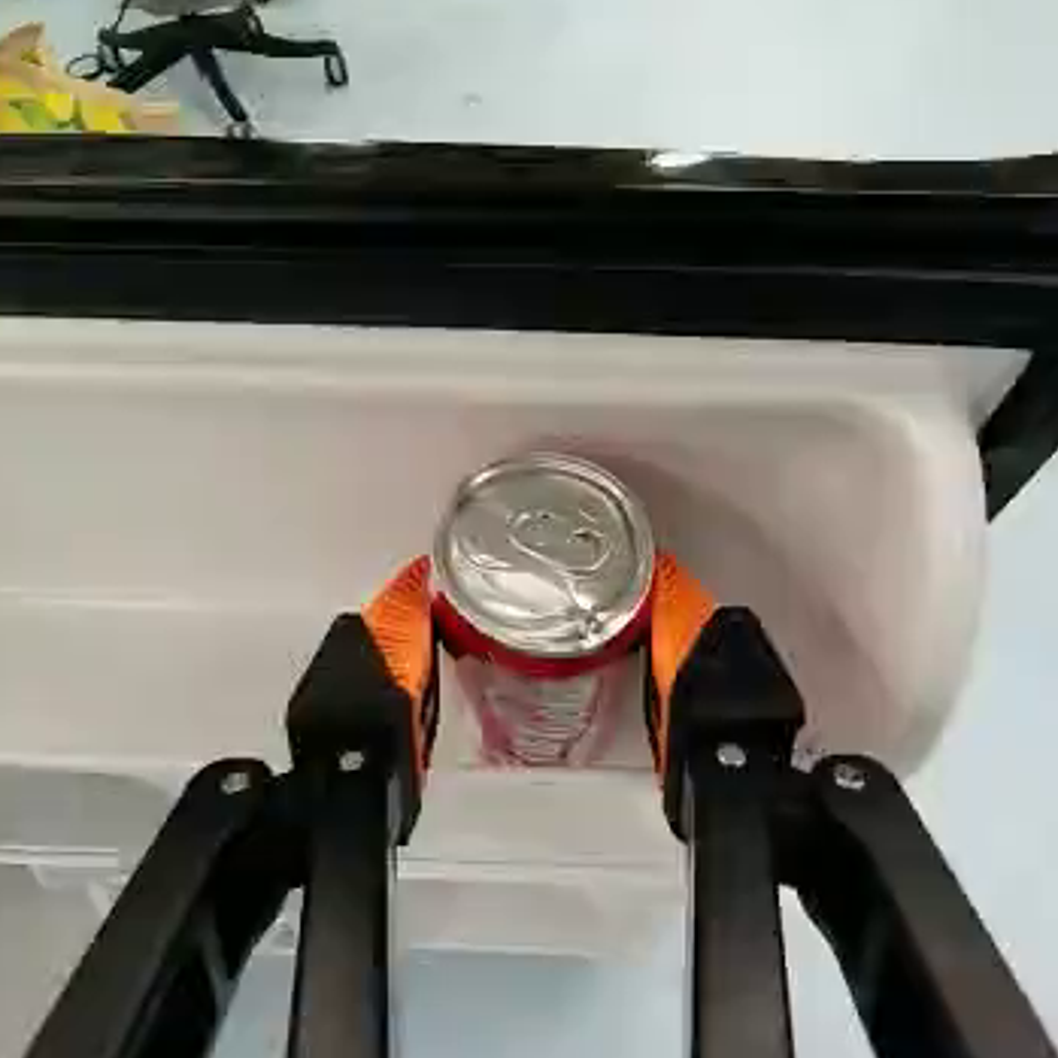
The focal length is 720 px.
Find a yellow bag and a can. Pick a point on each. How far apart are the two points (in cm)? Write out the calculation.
Yellow bag: at (25, 98), depth ≈ 124.6 cm
Can: at (544, 547), depth ≈ 16.6 cm
Difference across the image ≈ 110.7 cm
Depth difference = 124.6 − 16.6 = 108.0 cm
Distance = √(difference across the image² + depth difference²) = √(110.7² + 108.0²) = 154.7 cm
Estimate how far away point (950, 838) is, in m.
0.811
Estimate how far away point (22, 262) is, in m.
0.152
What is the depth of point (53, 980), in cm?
52.6
